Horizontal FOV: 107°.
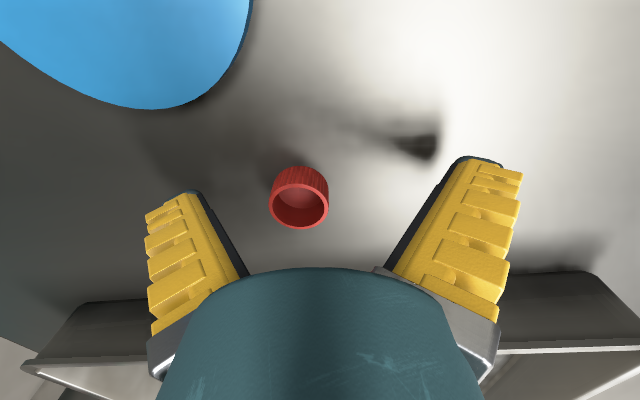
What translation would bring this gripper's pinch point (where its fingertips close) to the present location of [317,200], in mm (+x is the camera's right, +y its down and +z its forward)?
(-3, 1, 25)

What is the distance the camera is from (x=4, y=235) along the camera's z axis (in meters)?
0.17

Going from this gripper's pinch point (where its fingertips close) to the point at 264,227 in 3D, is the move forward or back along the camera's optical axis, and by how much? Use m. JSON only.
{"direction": "forward", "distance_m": 0.044}

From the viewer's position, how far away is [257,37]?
95 mm

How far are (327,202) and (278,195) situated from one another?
0.109ft

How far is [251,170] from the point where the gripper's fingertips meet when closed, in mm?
46

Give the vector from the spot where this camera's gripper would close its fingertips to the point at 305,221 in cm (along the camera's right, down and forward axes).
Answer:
(-1.0, 1.3, 2.0)

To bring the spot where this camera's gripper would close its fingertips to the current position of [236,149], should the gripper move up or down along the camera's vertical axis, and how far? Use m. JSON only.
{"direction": "up", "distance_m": 0.026}

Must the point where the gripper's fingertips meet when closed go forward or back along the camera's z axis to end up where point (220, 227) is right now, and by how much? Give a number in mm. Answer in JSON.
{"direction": "back", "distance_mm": 27}

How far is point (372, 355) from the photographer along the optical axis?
3.5cm

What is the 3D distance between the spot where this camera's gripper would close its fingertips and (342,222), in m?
0.04

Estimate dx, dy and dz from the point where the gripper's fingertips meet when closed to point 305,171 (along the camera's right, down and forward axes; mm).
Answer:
(-10, -15, 9)

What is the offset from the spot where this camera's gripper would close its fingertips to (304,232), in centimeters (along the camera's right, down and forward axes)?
(-1.2, 2.3, 4.6)

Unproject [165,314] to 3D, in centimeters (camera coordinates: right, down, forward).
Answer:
(-4.4, 3.2, 6.8)

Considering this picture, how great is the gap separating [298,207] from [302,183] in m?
0.03

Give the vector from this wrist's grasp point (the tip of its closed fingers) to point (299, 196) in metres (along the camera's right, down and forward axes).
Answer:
(-0.014, -0.002, 0.024)

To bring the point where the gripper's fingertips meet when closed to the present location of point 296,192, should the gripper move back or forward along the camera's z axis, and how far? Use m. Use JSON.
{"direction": "forward", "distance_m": 0.022}

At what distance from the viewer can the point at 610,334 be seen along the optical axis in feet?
0.48

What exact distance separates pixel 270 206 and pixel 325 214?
2.9cm

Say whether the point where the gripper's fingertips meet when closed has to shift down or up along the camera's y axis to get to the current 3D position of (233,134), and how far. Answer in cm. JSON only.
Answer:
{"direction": "up", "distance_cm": 3.3}
